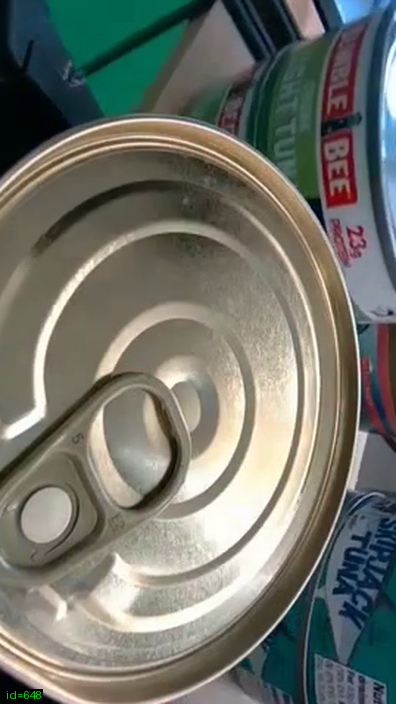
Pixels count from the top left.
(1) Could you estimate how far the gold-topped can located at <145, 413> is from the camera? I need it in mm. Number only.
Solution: 75
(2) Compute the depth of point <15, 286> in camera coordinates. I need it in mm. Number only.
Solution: 63
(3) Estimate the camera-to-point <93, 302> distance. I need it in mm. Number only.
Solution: 70
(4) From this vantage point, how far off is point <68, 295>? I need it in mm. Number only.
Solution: 68
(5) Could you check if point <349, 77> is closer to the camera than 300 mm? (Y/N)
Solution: Y.
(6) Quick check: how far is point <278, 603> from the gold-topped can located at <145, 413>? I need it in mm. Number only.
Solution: 47
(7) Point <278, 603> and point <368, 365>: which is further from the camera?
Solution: point <368, 365>
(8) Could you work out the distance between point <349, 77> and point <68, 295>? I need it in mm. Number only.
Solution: 91
